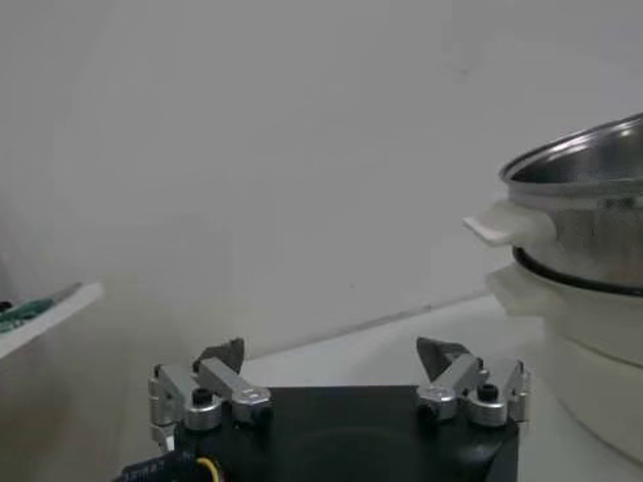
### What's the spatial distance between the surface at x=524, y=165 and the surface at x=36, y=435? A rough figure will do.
I get 933 millimeters.

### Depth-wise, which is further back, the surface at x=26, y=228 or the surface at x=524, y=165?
I'd go with the surface at x=26, y=228.

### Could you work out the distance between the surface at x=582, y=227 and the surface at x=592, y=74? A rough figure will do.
Straight line: 433 millimeters.

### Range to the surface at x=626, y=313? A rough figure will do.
About 277 millimeters from the camera.

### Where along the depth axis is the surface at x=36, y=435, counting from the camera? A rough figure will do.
Looks like 787 millimeters.

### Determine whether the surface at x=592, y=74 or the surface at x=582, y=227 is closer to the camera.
Pretty sure it's the surface at x=582, y=227.

